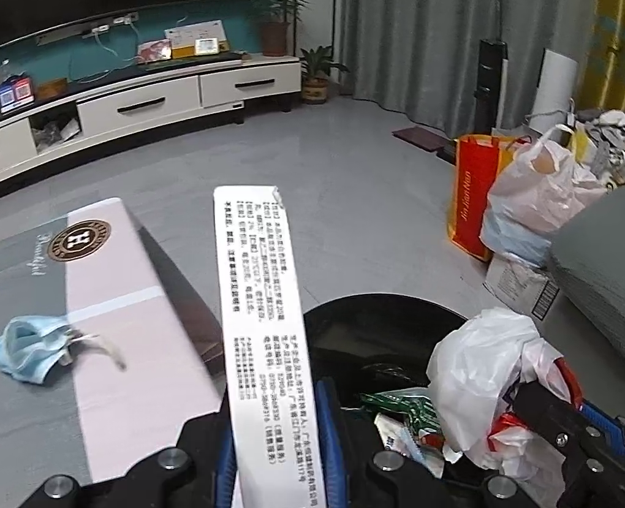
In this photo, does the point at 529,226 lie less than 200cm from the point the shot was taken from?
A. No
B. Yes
B. Yes
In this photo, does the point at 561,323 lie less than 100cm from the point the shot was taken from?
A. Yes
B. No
A. Yes
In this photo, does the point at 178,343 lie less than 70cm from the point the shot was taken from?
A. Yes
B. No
A. Yes
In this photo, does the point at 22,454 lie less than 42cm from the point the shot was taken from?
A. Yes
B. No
A. Yes
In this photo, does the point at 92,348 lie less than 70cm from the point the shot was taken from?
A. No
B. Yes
B. Yes
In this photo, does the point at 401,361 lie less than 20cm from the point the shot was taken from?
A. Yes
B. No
B. No
